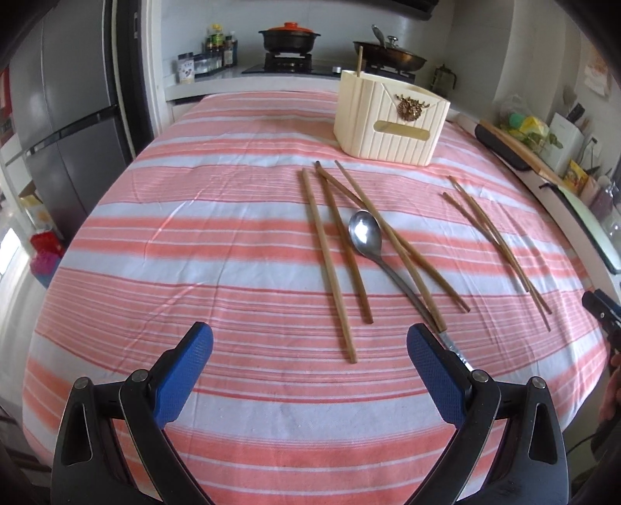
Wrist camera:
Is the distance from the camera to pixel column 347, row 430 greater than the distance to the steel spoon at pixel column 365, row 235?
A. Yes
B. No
B
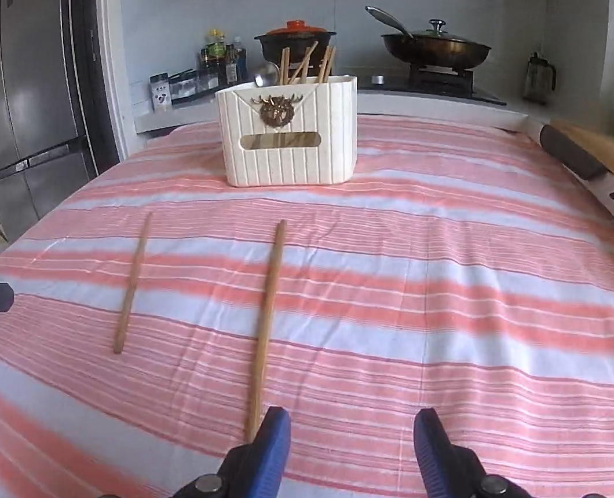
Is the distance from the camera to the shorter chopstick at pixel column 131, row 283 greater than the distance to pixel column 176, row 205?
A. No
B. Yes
A
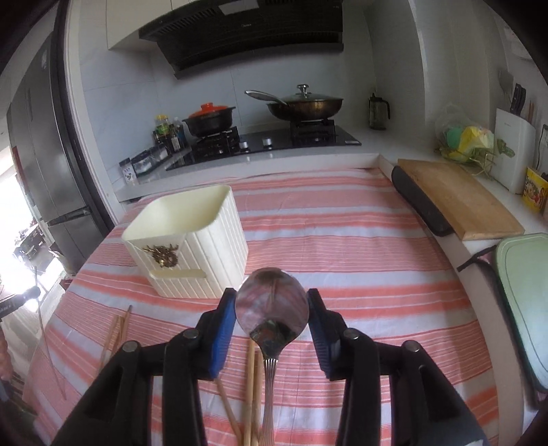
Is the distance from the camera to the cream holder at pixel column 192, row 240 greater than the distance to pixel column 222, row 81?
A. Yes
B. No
B
